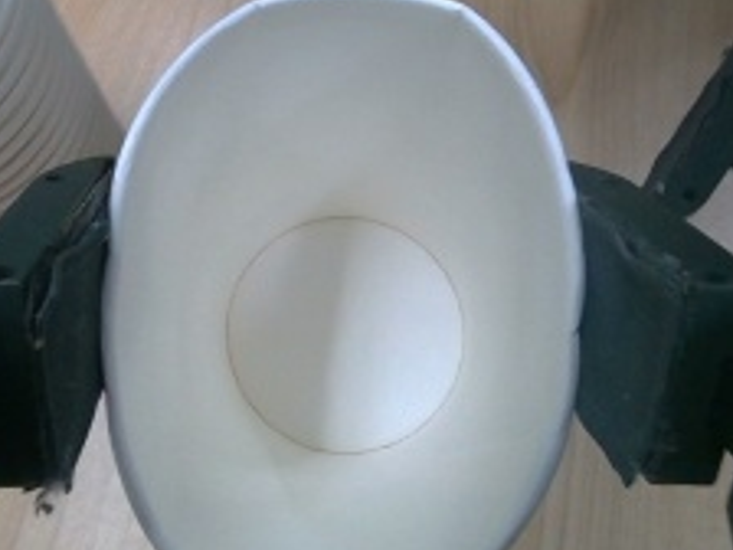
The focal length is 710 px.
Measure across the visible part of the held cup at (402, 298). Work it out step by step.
Physical size ≈ 6.3 cm
Opposite edges: (106, 292), (580, 302)
Size in pixels = √((580 − 106)² + (302 − 292)²) = 474 px
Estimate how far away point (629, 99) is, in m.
0.237
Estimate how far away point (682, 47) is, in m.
0.243
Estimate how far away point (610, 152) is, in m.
0.230
